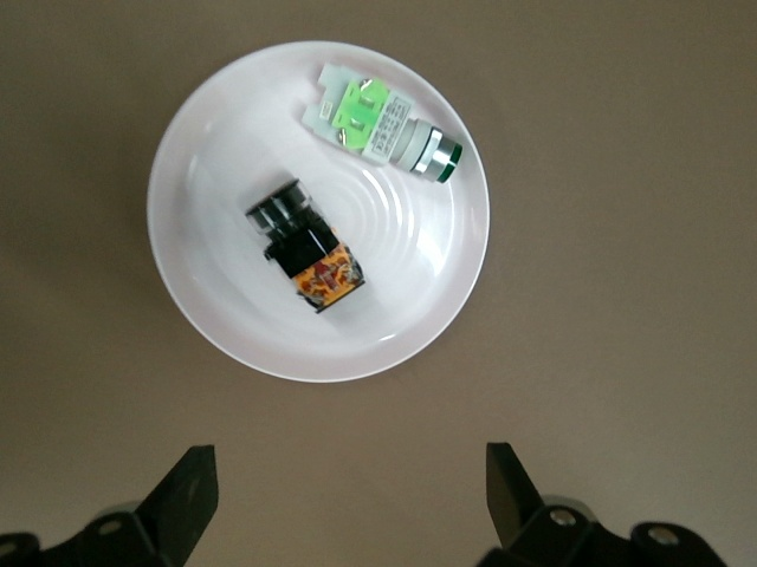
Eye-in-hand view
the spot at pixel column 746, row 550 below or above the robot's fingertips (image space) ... below
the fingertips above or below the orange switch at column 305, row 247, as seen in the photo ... below
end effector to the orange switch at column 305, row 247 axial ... 3.2 in
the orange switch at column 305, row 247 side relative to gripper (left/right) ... left
